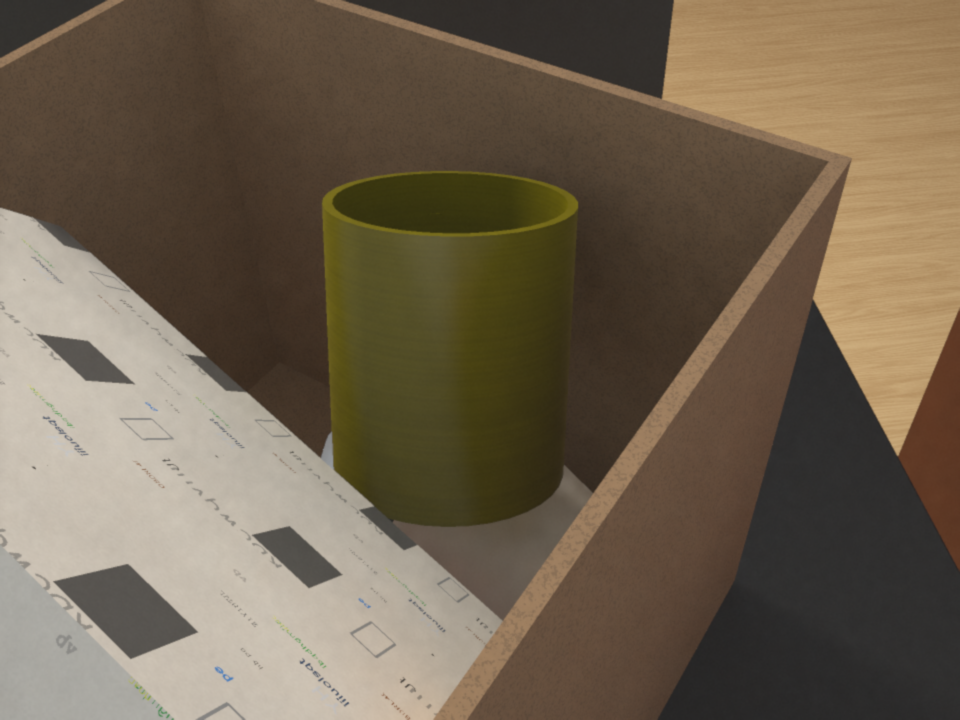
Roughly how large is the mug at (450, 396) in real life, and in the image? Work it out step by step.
Physical size ≈ 12.0 cm
Endpoints: (450, 171), (450, 526)
Size in pixels = 526 − 171 = 355 px
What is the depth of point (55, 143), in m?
0.380
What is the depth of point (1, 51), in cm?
77.5
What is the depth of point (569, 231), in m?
0.313
